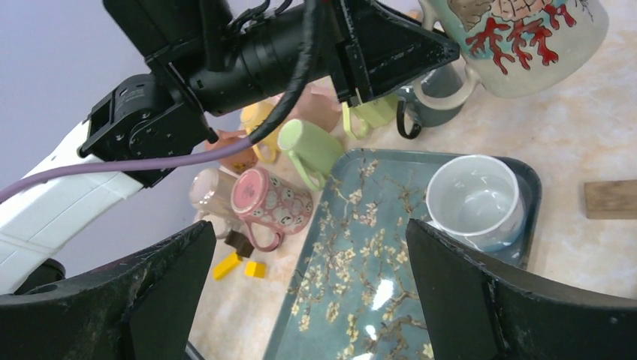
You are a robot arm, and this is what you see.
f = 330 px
<question>To approach the dark grey mug seen at (x=441, y=82), should a gripper at the image's centre head left or right in the picture?</question>
<answer>right</answer>
<question>If a cord tied at the lens exactly reached the teal shell-patterned mug seen at (x=529, y=40), would it be too short for the green mug seen at (x=375, y=112)?</question>
<answer>yes</answer>
<question>If a bug swapped left and right in a detector, which object would it wrongly call the right one, the green mug seen at (x=375, y=112) or the teal shell-patterned mug seen at (x=529, y=40)?</question>
<answer>the green mug</answer>
<question>To move the green mug seen at (x=375, y=112) onto the spot of the teal shell-patterned mug seen at (x=529, y=40) by the shortest path, which way does it go in the image, left or right?</question>
<answer>right</answer>
